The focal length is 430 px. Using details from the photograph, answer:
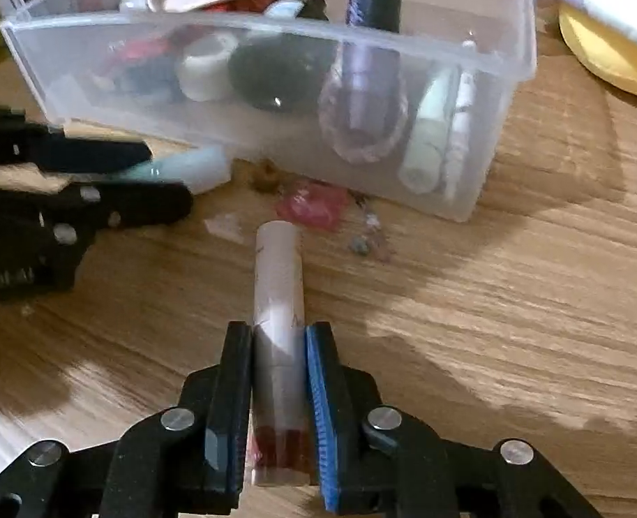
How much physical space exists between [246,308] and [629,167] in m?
0.201

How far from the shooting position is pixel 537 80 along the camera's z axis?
8.80 inches

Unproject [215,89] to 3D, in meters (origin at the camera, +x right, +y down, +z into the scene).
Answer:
(-0.040, -0.067, 0.157)

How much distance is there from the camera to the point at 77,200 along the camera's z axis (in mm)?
122

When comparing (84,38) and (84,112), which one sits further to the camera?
(84,112)

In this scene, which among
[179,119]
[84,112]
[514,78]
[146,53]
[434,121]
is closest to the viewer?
[514,78]

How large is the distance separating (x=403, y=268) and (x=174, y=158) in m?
0.105

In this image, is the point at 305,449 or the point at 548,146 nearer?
the point at 305,449

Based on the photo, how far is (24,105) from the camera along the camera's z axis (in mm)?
248

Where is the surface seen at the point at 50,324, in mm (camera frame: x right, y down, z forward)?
(-105, 28, 146)

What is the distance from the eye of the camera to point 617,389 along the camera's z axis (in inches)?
4.73

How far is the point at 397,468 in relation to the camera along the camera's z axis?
6.9 cm

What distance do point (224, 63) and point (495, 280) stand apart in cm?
12.8

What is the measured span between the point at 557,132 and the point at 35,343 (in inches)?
10.34

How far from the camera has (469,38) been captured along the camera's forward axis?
0.239m

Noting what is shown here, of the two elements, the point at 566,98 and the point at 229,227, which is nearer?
the point at 229,227

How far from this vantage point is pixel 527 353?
0.434 ft

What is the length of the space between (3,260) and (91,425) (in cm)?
6.6

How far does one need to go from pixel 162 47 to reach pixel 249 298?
10.3cm

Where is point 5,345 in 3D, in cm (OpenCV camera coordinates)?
(-12.6, 3.8, 14.0)

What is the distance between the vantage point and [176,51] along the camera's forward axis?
146 millimetres

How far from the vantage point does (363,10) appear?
0.170 meters

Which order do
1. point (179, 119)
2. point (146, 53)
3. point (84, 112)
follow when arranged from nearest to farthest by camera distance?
point (146, 53)
point (179, 119)
point (84, 112)
